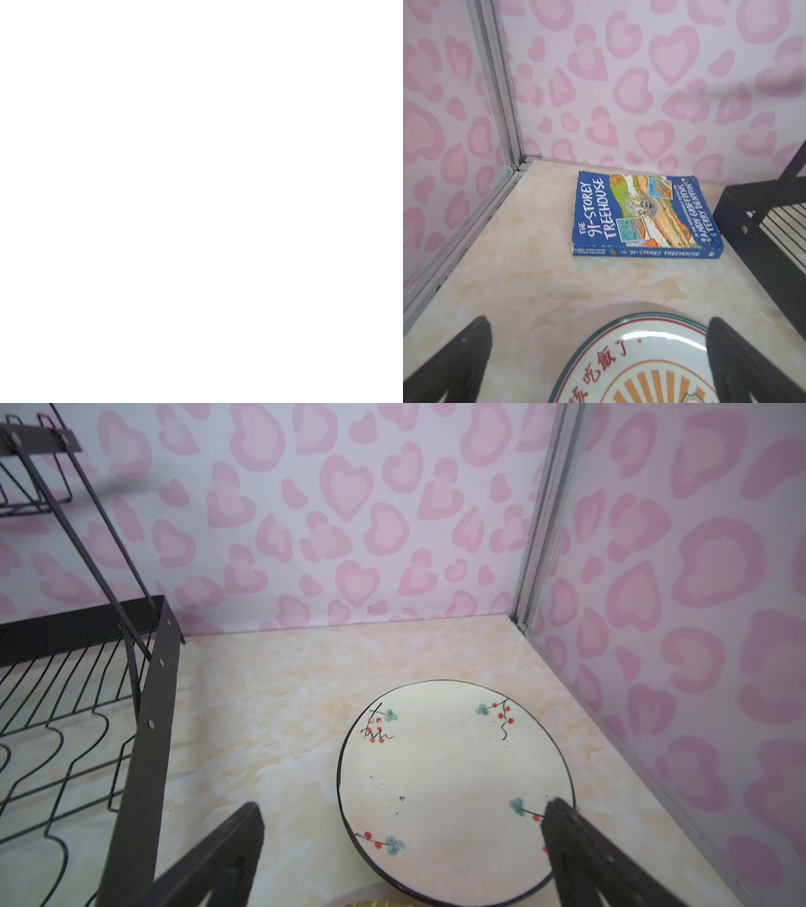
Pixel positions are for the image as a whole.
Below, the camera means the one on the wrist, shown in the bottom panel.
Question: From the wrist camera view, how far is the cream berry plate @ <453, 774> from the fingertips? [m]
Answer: 0.187

